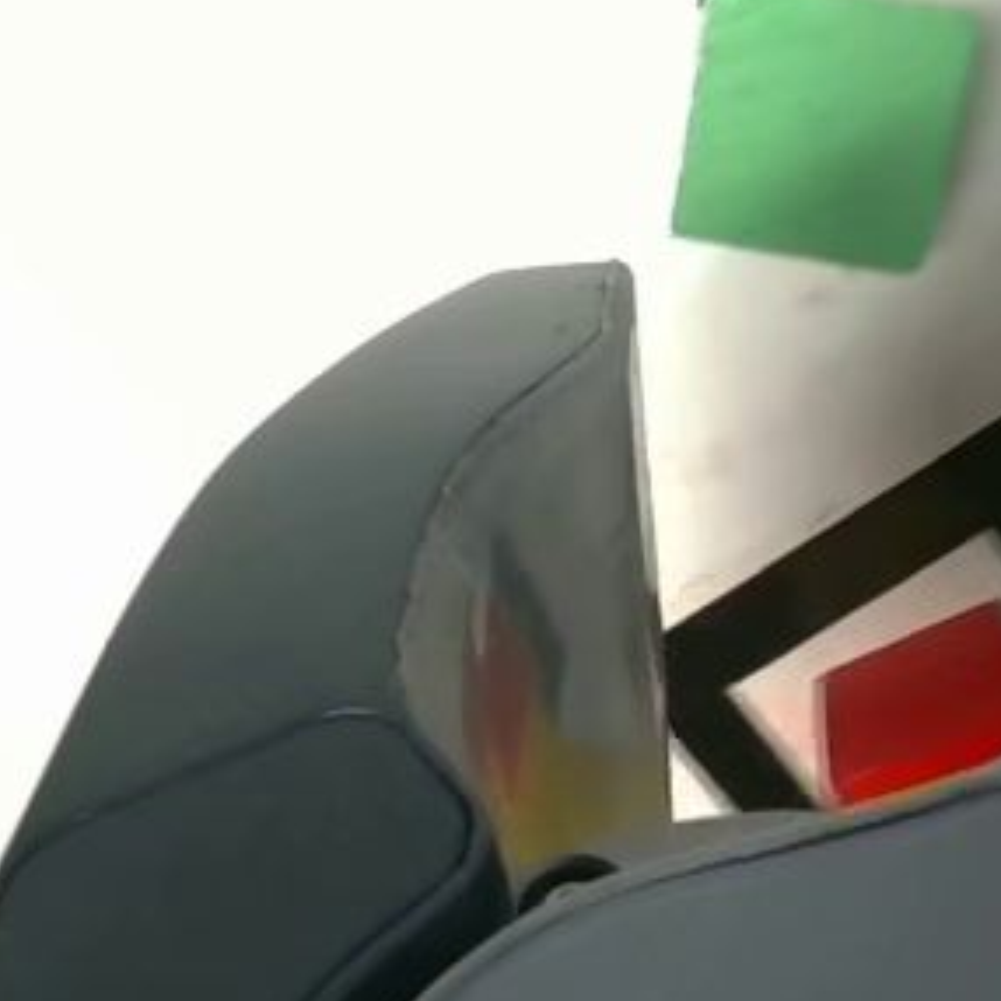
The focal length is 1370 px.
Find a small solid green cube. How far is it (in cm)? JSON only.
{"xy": [827, 89], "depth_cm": 20.5}
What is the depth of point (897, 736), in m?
0.25
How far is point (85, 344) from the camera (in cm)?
27.0
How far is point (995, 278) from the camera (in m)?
0.25
